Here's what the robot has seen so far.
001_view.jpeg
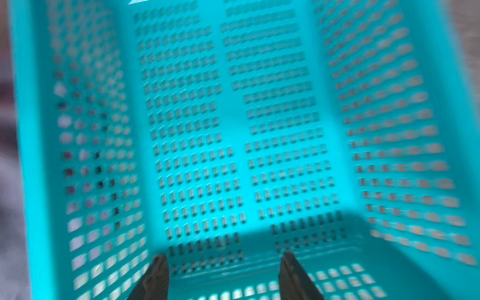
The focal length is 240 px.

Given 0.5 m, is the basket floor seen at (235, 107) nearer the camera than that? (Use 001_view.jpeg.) yes
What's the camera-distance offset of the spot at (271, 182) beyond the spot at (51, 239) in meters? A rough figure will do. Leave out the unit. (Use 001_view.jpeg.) 0.11
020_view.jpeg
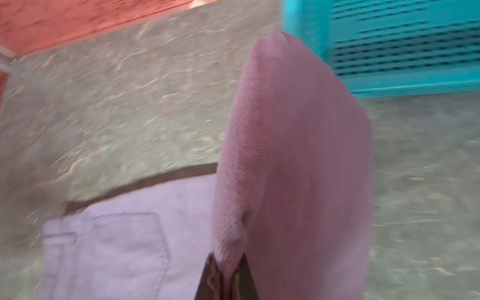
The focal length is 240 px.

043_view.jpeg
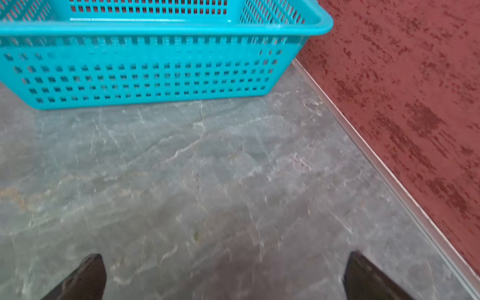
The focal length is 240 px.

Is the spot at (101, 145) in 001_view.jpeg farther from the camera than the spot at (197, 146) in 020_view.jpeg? no
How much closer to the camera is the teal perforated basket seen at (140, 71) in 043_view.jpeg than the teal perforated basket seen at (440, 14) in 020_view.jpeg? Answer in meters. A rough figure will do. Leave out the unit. 0.08
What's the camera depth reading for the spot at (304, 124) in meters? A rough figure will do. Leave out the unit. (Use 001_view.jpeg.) 0.25
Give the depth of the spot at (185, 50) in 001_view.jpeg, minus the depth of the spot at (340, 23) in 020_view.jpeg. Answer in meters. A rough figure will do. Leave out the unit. -0.09
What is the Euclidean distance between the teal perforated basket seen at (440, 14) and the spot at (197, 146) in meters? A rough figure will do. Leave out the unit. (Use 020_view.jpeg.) 0.35
